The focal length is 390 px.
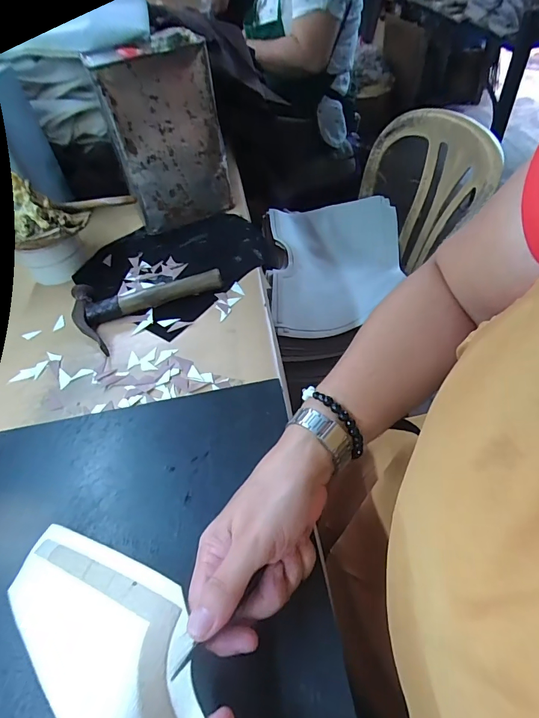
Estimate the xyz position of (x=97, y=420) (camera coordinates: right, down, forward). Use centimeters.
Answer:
(-16.8, 6.0, 38.5)

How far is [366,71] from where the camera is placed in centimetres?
230.6

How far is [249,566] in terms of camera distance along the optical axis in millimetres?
222

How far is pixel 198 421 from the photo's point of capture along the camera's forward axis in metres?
0.37

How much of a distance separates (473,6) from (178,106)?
1864 millimetres

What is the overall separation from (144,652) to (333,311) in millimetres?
702

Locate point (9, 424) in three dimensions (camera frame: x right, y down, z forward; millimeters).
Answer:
(-280, 70, 422)

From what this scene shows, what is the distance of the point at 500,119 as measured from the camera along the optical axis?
1710 mm

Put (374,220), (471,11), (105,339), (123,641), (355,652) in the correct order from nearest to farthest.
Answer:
(123,641), (355,652), (105,339), (374,220), (471,11)

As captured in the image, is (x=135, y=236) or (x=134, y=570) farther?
(x=135, y=236)

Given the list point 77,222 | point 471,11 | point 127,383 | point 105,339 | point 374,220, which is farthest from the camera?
point 471,11

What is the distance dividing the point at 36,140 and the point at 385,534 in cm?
71.9

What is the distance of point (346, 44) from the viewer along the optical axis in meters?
1.01

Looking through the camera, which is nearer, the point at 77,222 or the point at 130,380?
the point at 130,380

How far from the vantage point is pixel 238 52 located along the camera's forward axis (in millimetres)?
747

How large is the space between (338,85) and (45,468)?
119.4 centimetres

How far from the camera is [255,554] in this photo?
0.734 ft

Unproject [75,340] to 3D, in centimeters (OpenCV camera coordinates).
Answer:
(-24.4, -2.4, 49.5)

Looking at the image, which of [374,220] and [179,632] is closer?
[179,632]

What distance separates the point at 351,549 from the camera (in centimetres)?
38.1

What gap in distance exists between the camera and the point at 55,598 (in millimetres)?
259

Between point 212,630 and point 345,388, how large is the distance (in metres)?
0.17

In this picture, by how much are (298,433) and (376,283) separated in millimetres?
696
